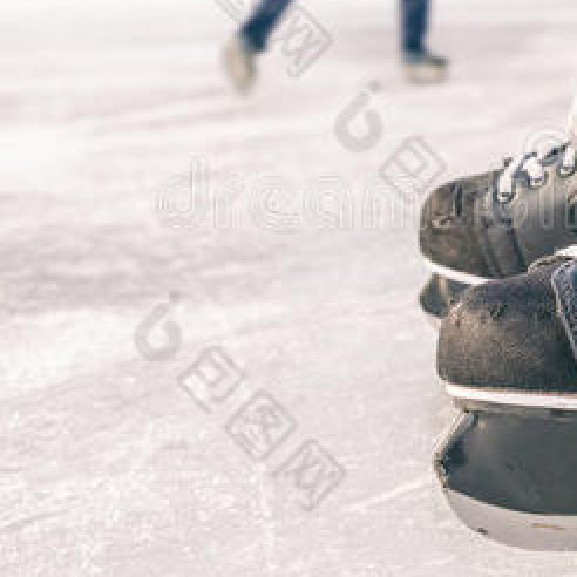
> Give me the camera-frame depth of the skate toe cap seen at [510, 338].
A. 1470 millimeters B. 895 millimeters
B
